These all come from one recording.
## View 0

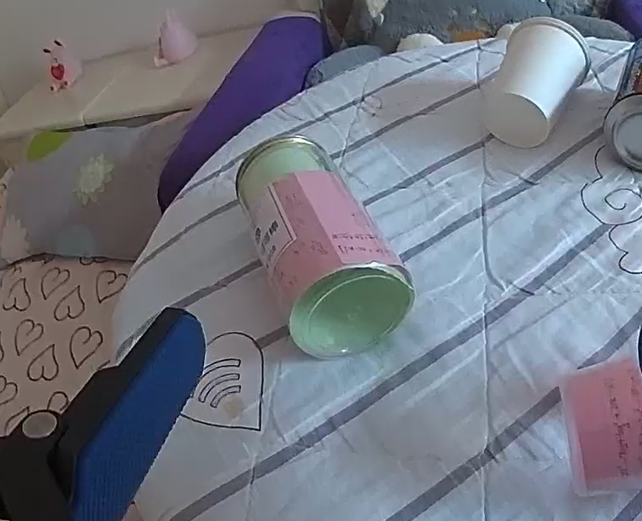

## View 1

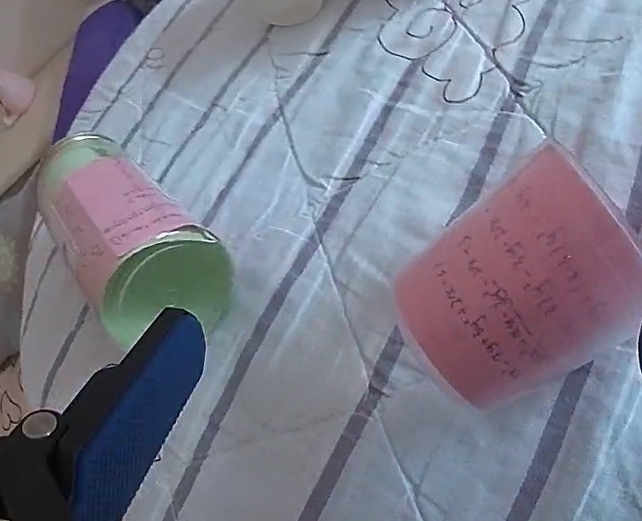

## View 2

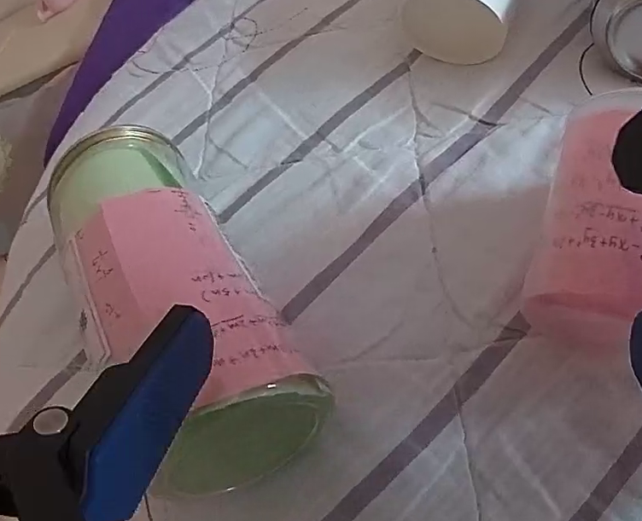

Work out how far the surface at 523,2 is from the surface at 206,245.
217 millimeters
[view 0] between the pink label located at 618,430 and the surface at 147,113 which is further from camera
the surface at 147,113
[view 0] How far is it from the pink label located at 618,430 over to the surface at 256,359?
193 millimeters
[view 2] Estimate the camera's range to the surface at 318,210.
225 millimeters
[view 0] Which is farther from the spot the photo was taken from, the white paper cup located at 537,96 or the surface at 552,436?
the white paper cup located at 537,96
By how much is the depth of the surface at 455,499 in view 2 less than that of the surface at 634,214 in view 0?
140 millimeters
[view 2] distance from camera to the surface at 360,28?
279 millimeters
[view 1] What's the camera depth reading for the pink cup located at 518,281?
132 millimeters
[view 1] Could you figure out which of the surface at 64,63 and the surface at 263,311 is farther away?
the surface at 64,63
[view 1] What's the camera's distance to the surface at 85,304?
304 millimeters
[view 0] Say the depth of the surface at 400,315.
278 millimeters
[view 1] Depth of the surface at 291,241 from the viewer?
247 millimeters
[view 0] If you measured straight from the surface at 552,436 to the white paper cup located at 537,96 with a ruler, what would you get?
237 millimeters
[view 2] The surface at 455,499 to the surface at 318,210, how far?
130 millimeters
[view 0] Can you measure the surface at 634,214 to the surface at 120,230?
997 millimeters
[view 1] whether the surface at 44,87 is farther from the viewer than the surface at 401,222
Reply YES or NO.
YES
